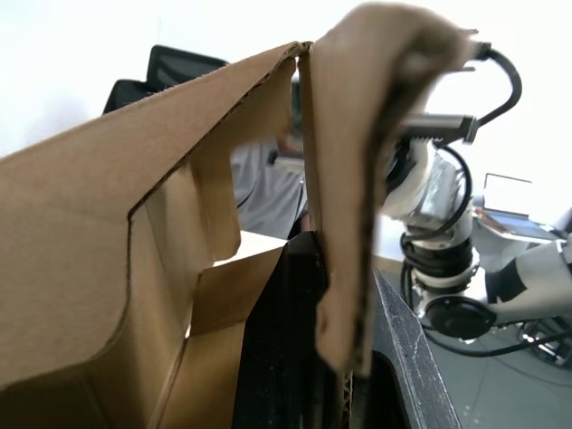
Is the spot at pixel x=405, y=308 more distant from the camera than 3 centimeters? yep
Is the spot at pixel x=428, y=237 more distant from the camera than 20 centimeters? yep
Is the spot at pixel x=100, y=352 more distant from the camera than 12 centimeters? nope
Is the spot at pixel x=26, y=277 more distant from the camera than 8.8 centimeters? nope
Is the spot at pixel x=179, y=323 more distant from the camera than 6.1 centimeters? yep
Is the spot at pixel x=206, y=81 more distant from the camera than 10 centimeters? nope
